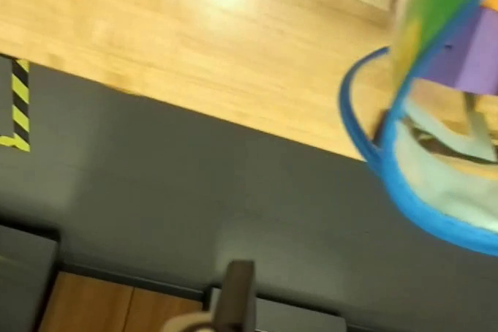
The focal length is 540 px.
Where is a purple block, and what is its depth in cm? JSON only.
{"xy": [474, 63], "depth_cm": 27.2}
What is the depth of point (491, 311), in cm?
293.9
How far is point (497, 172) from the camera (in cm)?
29.4
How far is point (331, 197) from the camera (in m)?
2.200
